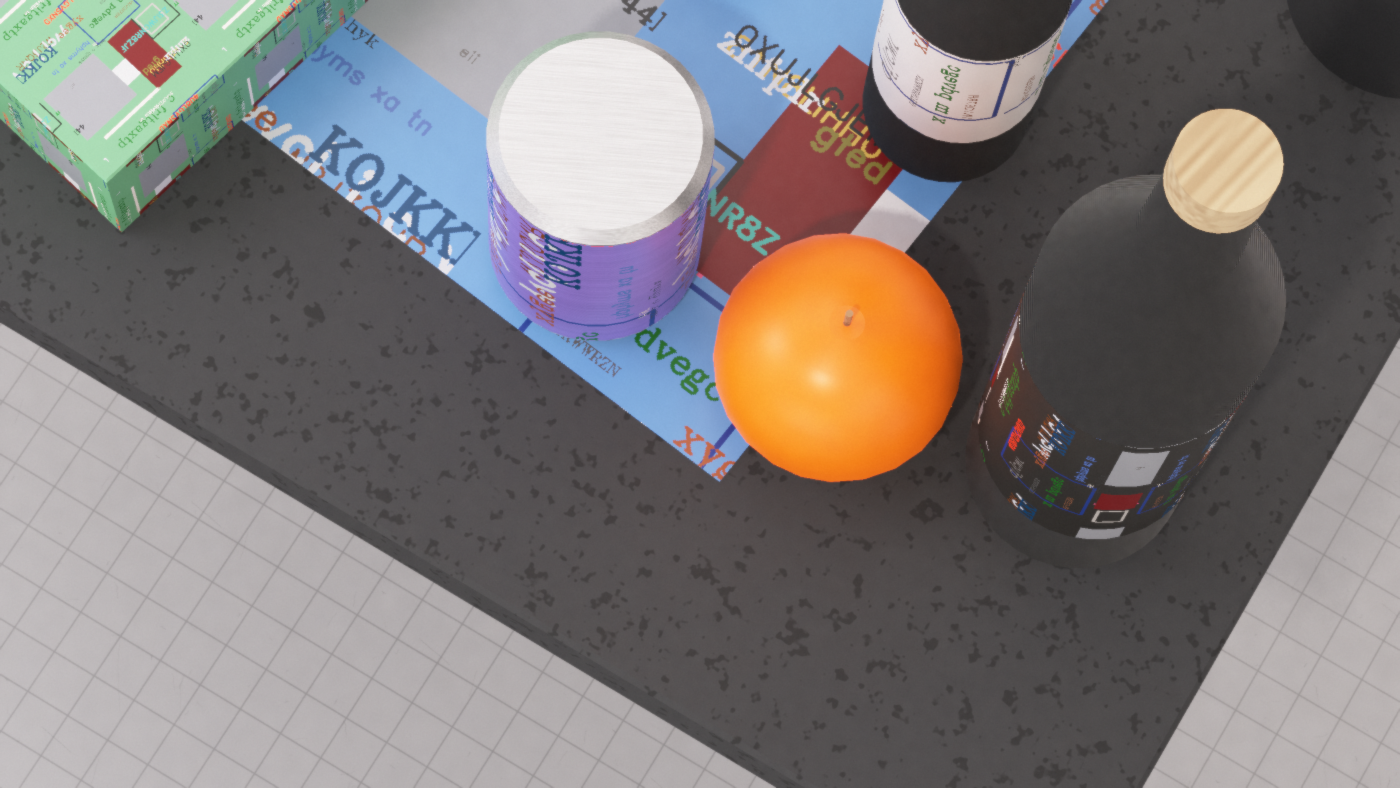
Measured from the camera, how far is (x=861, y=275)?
1257 mm

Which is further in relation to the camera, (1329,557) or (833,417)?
(1329,557)

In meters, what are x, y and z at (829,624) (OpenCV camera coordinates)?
(0.044, 0.079, 1.300)

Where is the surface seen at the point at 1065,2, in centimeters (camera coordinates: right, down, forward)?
(11.7, -12.5, 121.9)

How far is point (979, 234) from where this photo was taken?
4.407 feet

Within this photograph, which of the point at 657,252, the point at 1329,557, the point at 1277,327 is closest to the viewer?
the point at 1277,327

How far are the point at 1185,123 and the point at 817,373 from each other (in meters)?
0.20

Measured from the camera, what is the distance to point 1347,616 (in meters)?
2.20

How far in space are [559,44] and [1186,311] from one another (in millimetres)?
251

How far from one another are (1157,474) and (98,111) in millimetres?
377

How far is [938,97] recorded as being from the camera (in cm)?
127.5

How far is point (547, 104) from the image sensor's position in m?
1.23

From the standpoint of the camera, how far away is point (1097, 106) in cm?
135.9

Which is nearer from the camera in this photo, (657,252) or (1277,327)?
(1277,327)

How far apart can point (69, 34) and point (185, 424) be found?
0.461 feet

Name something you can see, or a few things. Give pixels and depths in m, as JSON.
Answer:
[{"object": "bottle", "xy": [1132, 349], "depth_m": 1.113}]

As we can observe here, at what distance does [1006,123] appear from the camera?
1303 mm

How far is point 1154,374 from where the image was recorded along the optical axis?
1.12 meters
